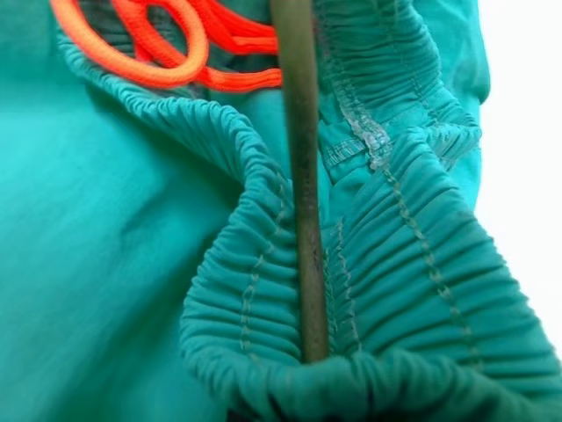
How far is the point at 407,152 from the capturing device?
80 mm

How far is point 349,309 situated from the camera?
0.078m

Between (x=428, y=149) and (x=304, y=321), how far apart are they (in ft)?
0.157

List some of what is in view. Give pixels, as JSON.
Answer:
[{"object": "wire hanger", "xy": [301, 220]}]

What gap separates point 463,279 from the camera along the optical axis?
6.8cm

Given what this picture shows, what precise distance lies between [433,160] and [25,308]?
0.118m

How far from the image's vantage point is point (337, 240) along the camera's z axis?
0.281 feet

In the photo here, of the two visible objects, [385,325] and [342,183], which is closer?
[385,325]

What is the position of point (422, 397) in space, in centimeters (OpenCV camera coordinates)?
(2.4, 3.1, 5.7)

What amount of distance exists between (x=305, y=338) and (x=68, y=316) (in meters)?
0.074

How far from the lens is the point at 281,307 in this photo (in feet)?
0.252

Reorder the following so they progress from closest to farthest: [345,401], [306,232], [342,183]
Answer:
[345,401] → [306,232] → [342,183]

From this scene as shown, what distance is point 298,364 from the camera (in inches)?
2.89

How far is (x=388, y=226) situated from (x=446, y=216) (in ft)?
0.040

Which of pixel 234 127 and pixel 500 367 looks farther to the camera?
pixel 234 127

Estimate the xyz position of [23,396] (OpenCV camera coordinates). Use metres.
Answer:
(-0.071, 0.051, 0.096)

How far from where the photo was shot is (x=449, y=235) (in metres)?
0.071

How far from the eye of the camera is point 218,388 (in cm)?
6.3
